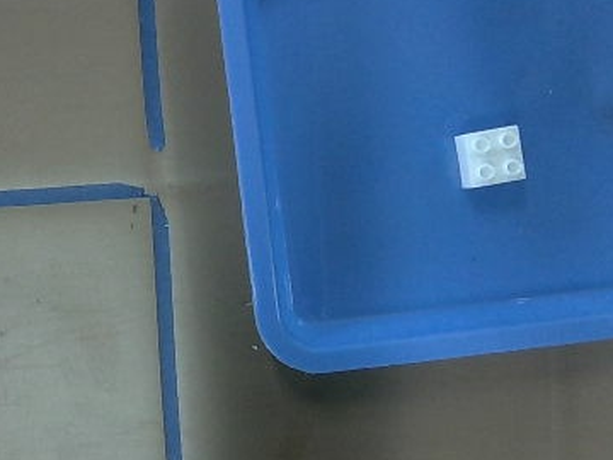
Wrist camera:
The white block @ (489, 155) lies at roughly 46.3 cm from the camera.
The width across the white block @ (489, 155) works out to 3.8 cm.
